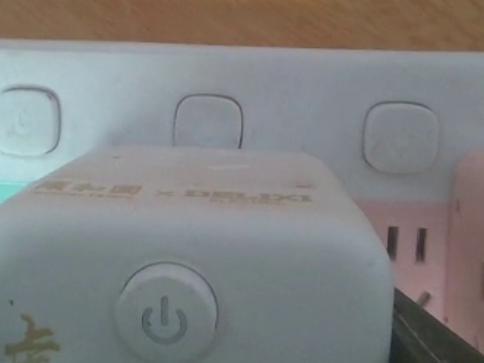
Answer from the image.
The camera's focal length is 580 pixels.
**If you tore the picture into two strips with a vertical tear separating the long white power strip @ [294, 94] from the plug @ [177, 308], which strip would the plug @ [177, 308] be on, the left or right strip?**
left

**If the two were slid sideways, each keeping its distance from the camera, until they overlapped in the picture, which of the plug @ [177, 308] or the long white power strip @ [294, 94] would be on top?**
the plug

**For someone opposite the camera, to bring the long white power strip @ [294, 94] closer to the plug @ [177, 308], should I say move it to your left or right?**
right

